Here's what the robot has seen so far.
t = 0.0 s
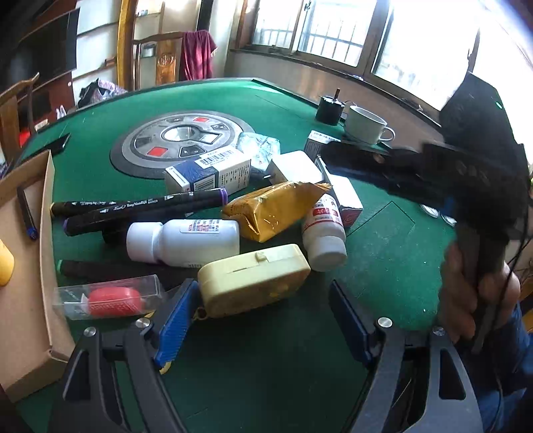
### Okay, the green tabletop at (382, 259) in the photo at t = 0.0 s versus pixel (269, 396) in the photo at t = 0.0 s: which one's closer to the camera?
pixel (269, 396) in the photo at t = 0.0 s

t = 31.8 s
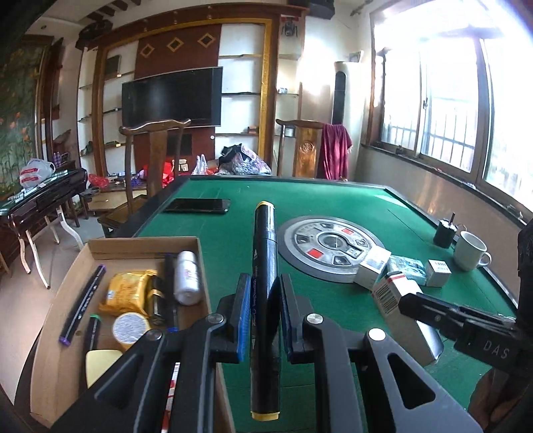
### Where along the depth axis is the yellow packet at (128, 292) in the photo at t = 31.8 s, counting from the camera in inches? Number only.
7.2

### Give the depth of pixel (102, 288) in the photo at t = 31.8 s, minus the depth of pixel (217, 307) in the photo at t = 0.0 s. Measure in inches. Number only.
4.1

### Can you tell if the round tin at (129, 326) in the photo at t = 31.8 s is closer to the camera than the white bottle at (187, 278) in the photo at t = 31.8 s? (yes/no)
Yes

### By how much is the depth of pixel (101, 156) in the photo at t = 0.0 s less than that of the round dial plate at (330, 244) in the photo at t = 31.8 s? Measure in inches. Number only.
5.9

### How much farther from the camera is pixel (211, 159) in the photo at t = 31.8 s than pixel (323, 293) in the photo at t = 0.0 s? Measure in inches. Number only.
78.8

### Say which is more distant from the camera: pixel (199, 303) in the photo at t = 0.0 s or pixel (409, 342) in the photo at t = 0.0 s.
pixel (199, 303) in the photo at t = 0.0 s

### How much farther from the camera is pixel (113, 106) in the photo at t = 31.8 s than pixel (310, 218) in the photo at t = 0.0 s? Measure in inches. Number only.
60.3

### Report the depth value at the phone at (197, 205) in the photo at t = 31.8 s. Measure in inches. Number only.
18.9

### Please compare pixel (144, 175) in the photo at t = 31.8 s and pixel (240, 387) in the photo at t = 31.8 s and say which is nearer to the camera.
pixel (240, 387) in the photo at t = 31.8 s

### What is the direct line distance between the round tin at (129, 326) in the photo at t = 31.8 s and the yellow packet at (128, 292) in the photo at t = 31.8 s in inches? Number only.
2.1

